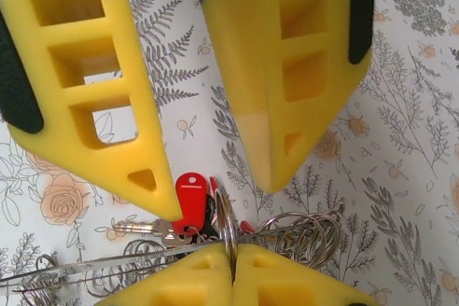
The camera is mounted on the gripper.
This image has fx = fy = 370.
Determine if the end effector, advanced 3 in along its pointing direction, would still be short of the red key near (190, 199).
=> yes
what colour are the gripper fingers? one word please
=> yellow
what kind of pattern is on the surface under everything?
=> it has a botanical print with flowers and leafy sprigs on a pale background.
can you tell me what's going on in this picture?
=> yellow gripper fingers are positioned around a red-headed key and a jumble of shiny metal wire or rings on a printed surface.
Which direction and how far sideways to align the fingertips with the red key near (190, 199)? Reply in plain English.
=> Centering the tool tip on the red key near (190, 199) calls for a sideways translation of 1.0 in left.
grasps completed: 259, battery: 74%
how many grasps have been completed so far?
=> 259 grasps have been completed so far.
Do we move right or left to line up with the point near (104, 262)? Reply in plain English.
=> For alignment with the point near (104, 262), the direction of travel is left.
